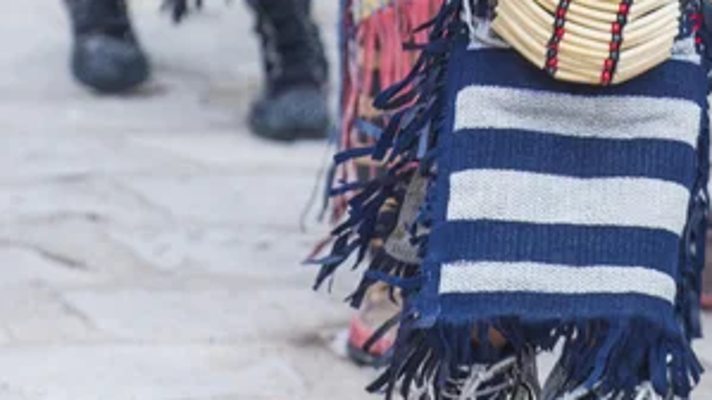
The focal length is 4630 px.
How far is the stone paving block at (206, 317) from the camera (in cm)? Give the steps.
Edge pixels: (75, 313), (345, 315)
Real size ≈ 37.3 cm
Size in pixels = √((345 − 75)² + (315 − 313)²) = 270 px
Distance from the camera = focal length × real size / size in pixels = 4630 × 37.3 / 270 = 639.6 cm
